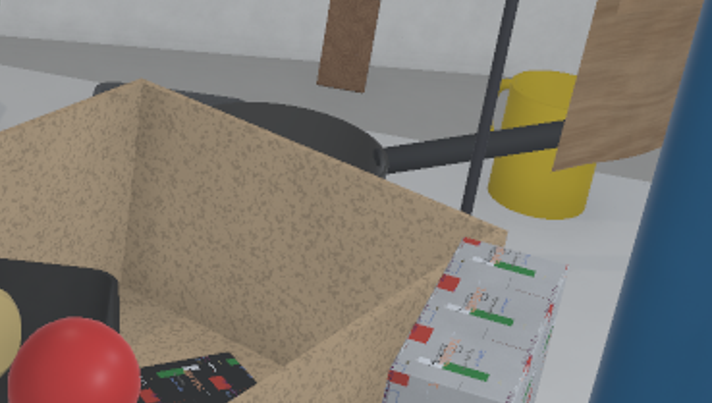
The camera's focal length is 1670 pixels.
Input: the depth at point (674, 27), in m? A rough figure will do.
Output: Point (674, 27) sits about 1.20 meters away.
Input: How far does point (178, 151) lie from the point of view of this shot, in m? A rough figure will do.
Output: I'd estimate 1.18 meters.
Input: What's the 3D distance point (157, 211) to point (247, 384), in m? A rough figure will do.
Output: Around 0.17 meters.
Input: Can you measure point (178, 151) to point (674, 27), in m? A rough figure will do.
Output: I'd say 0.36 meters.
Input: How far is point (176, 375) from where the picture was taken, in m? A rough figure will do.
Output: Somewhere near 1.10 meters.
